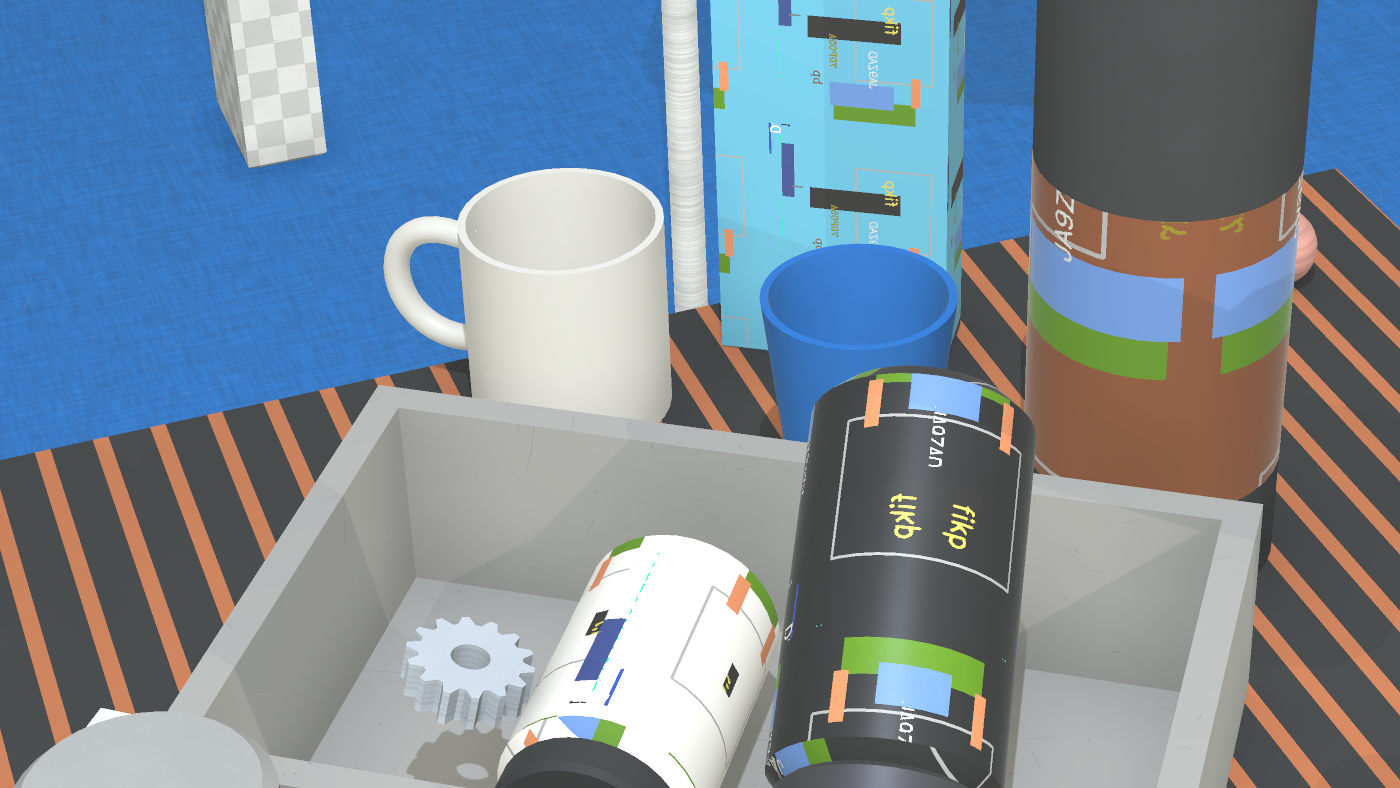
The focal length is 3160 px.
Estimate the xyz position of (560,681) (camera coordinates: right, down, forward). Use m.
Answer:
(-0.042, 0.087, 0.960)

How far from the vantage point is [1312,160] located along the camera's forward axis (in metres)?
2.87

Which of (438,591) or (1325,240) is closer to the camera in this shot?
(438,591)

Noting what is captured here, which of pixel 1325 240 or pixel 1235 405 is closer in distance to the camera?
pixel 1235 405

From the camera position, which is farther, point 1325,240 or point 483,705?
point 1325,240

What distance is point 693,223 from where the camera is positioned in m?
2.61

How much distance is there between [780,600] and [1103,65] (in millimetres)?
217

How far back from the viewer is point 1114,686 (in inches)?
41.08

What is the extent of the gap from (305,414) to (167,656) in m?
0.15

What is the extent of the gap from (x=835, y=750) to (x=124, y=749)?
0.20 metres

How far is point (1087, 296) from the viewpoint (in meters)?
1.02

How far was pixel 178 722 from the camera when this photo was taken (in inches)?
34.54

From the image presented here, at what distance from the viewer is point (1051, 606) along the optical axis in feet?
3.40

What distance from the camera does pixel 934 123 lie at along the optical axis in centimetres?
114.9

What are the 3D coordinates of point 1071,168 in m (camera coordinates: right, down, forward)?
(0.118, -0.072, 1.005)

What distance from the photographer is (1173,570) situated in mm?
1013

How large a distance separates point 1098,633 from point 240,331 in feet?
5.72

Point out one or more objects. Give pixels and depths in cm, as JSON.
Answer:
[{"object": "gear", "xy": [467, 673], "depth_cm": 95.9}]
